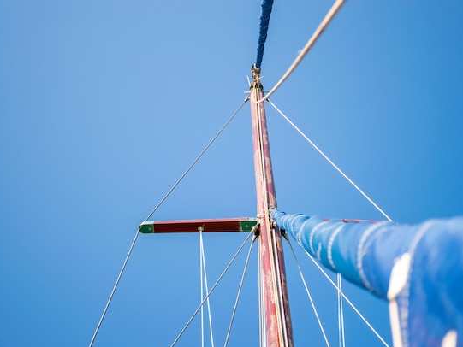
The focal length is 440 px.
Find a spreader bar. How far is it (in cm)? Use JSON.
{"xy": [198, 225], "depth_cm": 407.3}
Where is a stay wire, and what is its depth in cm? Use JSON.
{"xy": [331, 162], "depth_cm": 403.3}
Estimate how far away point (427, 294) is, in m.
1.323
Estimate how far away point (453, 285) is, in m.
1.292
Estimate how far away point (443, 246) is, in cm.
130.9
